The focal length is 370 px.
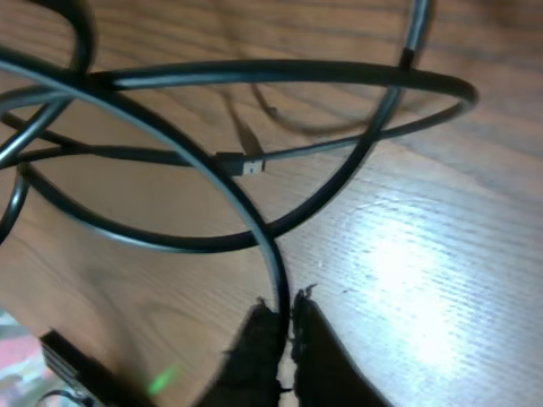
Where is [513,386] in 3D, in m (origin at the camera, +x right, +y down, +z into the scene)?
(0.127, 0.096, 0.192)

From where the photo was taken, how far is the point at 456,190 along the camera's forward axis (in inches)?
6.92

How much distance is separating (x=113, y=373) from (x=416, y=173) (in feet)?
1.594

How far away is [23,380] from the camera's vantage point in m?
0.971

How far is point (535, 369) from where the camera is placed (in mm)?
183

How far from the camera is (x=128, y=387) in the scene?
48.1 cm

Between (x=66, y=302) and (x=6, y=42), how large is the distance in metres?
0.330

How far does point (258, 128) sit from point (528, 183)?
0.144m

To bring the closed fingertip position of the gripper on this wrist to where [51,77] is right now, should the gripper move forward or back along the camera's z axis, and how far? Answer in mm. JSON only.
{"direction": "back", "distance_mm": 25}

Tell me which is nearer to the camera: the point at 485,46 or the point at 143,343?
the point at 485,46

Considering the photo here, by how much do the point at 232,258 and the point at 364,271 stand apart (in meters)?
0.106

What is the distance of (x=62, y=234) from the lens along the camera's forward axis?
437 millimetres

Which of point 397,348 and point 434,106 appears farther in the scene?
point 397,348

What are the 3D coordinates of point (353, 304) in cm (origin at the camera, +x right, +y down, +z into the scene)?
(5.2, 6.4, 23.3)

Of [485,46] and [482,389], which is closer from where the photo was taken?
[485,46]

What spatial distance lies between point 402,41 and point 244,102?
98 mm

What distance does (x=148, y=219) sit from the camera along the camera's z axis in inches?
12.86

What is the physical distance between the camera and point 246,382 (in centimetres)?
6.4

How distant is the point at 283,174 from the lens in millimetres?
229

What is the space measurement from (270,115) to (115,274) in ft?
0.900

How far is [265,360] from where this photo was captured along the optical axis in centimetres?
7.1

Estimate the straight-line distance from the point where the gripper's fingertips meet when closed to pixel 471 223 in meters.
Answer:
0.129

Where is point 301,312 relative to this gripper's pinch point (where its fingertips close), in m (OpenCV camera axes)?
(0.007, -0.008, -0.006)

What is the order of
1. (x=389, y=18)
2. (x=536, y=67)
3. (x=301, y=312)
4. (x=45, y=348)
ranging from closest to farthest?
(x=301, y=312)
(x=536, y=67)
(x=389, y=18)
(x=45, y=348)

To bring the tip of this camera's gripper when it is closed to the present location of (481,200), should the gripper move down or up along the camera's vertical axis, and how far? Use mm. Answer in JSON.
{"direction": "up", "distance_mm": 36}

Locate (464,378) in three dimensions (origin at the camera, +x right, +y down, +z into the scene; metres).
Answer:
(0.109, 0.099, 0.206)

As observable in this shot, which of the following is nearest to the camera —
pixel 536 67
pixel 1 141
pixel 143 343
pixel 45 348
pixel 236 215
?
pixel 536 67
